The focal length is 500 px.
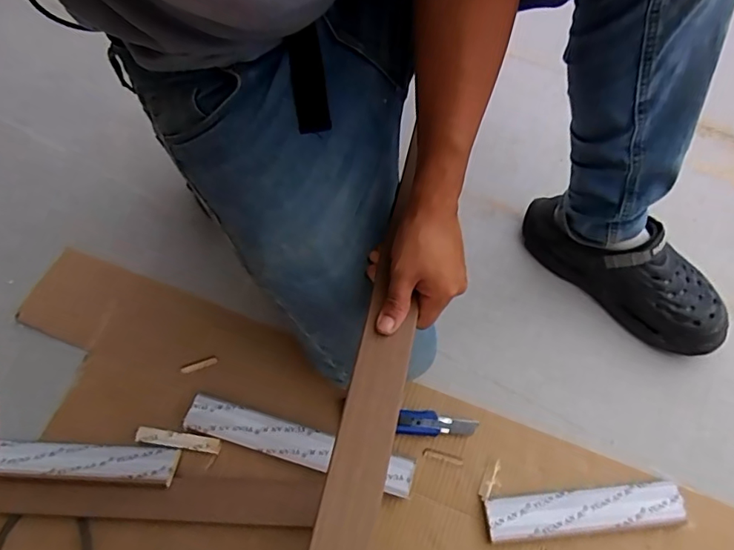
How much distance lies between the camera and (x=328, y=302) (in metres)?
0.522

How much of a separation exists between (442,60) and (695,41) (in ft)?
0.796

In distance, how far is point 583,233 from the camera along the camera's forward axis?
660 millimetres

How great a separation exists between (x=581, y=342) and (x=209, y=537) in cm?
54.0

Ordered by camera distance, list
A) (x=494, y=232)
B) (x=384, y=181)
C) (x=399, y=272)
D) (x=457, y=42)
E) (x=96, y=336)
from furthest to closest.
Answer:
1. (x=494, y=232)
2. (x=96, y=336)
3. (x=384, y=181)
4. (x=399, y=272)
5. (x=457, y=42)

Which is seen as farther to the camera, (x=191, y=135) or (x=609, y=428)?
(x=609, y=428)

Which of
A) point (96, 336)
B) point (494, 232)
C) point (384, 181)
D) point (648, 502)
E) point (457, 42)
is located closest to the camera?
point (457, 42)

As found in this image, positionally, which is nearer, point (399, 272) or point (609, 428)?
point (399, 272)

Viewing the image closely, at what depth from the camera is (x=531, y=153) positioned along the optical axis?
0.843 metres

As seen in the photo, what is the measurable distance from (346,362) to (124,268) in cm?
38.8

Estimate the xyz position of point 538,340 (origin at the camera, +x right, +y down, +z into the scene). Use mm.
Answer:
(238, 91, 697)

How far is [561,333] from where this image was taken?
70.3 cm

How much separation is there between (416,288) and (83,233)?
1.823ft

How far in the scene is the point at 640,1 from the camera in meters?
0.423

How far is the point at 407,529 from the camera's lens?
0.597 metres

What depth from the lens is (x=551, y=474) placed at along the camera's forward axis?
623 mm

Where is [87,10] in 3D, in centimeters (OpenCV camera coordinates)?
(-21.9, -20.8, 39.4)

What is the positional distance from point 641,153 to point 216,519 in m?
0.637

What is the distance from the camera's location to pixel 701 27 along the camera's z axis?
0.447 meters

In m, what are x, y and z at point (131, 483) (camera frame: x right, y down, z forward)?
(-0.277, 0.246, 0.592)

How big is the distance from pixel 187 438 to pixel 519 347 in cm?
45.3

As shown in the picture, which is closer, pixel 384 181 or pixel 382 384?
pixel 382 384

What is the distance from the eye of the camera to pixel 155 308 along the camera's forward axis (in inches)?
28.42
